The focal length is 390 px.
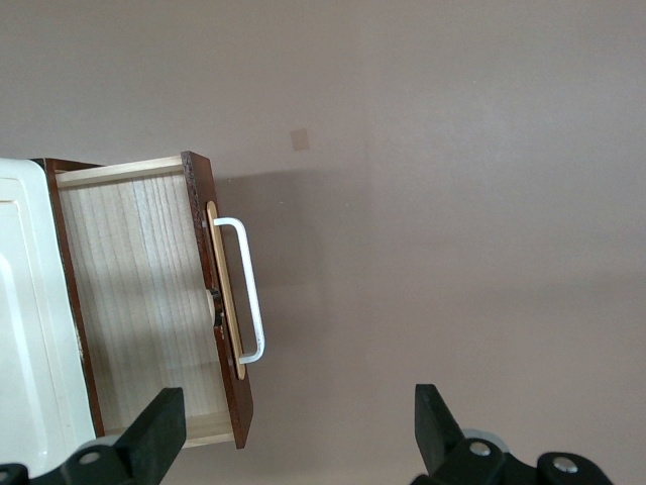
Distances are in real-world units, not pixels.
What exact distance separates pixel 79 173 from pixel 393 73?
0.410 metres

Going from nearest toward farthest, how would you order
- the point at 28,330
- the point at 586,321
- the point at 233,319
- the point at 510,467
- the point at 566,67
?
the point at 510,467, the point at 28,330, the point at 233,319, the point at 566,67, the point at 586,321

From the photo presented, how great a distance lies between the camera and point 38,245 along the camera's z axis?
14.10 inches

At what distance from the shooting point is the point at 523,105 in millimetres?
544

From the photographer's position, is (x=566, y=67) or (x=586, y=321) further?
(x=586, y=321)

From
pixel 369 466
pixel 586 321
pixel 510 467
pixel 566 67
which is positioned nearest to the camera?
pixel 510 467

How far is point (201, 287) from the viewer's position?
17.19 inches

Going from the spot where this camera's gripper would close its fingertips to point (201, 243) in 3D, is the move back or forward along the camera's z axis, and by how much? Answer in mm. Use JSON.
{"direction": "forward", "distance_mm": 227}

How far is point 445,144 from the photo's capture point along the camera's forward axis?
1.816 feet

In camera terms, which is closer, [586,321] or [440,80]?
[440,80]

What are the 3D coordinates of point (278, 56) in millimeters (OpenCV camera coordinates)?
(-67, -266, 541)

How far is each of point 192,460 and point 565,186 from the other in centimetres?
71.4

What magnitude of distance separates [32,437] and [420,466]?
53.3cm

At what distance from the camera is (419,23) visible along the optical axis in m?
0.531

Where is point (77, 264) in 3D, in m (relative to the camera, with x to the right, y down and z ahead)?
(-0.272, 0.018, 0.426)

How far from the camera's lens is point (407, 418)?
0.615m

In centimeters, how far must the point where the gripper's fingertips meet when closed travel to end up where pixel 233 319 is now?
28.5

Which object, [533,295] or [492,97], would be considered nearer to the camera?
[492,97]

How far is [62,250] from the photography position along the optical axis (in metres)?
0.382

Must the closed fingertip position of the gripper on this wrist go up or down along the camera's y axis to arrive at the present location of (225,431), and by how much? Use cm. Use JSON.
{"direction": "down", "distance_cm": 15.2}

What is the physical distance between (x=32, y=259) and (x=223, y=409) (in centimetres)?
25.2

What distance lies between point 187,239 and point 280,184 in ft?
0.595

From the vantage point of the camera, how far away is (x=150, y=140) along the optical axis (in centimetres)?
56.2

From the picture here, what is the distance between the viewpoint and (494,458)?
9.9 centimetres

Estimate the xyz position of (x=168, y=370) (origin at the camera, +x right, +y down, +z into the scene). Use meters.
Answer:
(-0.182, 0.141, 0.449)

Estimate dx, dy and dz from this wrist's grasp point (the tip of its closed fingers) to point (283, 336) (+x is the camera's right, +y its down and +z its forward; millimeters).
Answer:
(-54, 84, 436)

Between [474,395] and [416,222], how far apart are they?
0.287m
